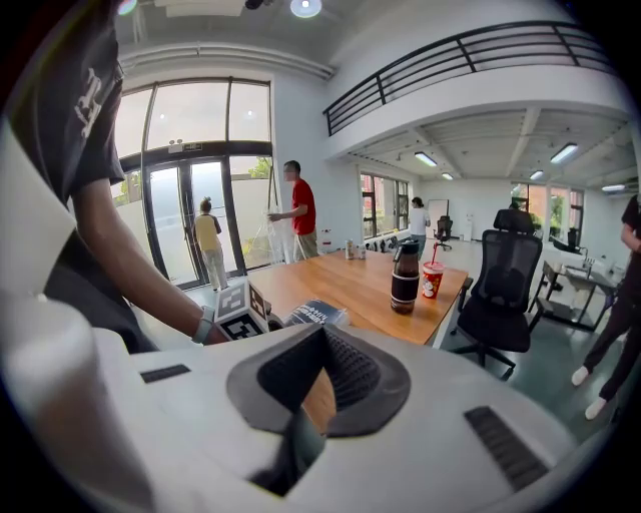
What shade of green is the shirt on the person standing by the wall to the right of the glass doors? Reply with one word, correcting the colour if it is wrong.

Red

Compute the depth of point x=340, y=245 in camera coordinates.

Close to 3.95 m.

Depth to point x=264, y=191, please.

Point x=264, y=191 sits about 3.04 m away.

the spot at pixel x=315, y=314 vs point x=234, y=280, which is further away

Point x=234, y=280 sits farther back.

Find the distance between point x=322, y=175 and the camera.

It's about 3.36 m away.

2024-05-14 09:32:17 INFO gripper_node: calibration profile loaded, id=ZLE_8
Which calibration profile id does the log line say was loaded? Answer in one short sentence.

The loaded calibration profile id is ZLE_8.

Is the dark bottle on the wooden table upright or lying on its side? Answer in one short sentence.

The dark bottle is standing upright.

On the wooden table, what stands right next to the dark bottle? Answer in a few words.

A red cup with a straw

